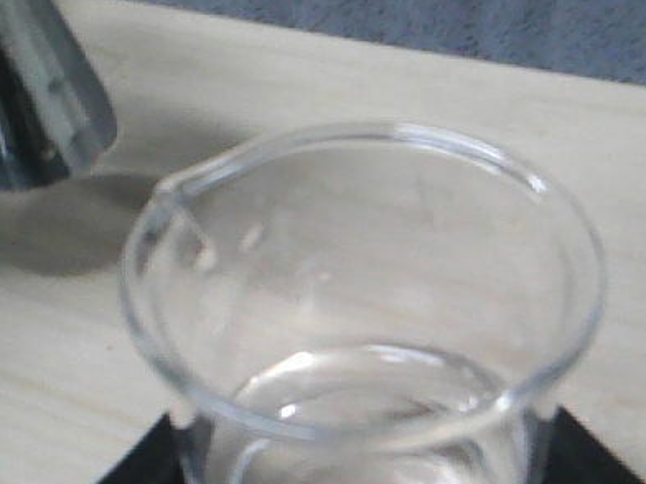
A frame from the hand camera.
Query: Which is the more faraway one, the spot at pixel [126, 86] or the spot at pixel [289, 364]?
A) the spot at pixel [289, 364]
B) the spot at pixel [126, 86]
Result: B
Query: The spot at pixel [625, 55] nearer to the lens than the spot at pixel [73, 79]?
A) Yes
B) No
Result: B
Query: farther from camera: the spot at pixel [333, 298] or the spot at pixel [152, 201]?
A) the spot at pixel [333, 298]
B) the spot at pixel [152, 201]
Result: B
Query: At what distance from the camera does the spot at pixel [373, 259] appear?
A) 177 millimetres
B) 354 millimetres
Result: A
